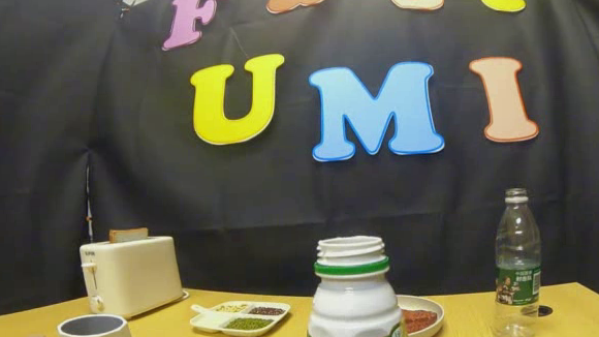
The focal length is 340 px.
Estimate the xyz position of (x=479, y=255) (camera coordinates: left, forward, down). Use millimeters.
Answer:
(-461, 755, 251)

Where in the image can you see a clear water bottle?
(516, 268)

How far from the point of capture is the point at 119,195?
1.243 metres

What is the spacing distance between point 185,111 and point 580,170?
1270mm

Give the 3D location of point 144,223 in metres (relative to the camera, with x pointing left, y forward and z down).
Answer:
(0.584, 1.151, 0.206)

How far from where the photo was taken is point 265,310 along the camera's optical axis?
1.859 ft

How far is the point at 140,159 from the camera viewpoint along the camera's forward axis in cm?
121.5

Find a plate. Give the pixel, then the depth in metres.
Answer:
[419, 317], 0.408 metres

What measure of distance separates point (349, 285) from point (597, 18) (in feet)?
3.848

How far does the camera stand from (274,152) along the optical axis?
986mm

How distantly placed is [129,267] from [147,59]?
1102 mm

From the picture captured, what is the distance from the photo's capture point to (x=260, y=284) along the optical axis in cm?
92.9

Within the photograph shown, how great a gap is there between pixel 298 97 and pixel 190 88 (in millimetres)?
450

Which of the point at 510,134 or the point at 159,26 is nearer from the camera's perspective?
the point at 510,134

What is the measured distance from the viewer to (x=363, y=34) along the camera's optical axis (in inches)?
38.21

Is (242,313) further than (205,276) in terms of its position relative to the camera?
No

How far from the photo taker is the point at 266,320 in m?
0.510

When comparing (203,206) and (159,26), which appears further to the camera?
(159,26)

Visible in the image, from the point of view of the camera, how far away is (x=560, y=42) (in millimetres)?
754

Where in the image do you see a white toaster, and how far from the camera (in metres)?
(131, 273), 0.656 metres
